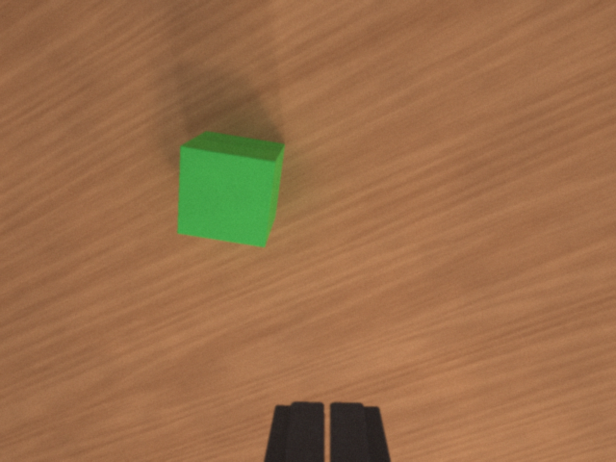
1. Which sits in front relative to the camera, the block near (229, 188) or the point at (47, 337)?
the block near (229, 188)
2. Depth reading at the point at (115, 370)?
23.7 centimeters
3. which is deeper the point at (85, 79) or the point at (152, 362)
the point at (152, 362)
4. Depth of the point at (227, 158) from the viewer?
15.2 centimeters
